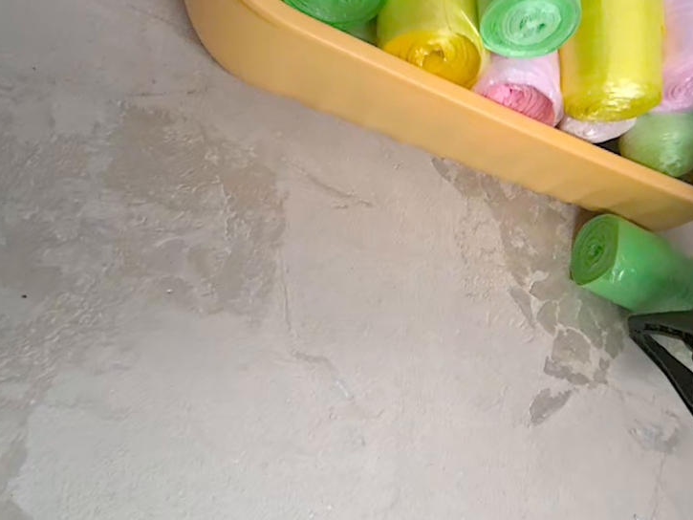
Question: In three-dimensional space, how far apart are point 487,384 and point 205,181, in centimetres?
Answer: 15.7 centimetres

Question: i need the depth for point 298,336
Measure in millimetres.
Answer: 287 millimetres

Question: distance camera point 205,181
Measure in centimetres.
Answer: 29.4 centimetres

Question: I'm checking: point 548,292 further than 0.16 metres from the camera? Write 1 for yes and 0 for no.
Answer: 1

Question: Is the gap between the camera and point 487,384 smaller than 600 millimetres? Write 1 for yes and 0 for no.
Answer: 1

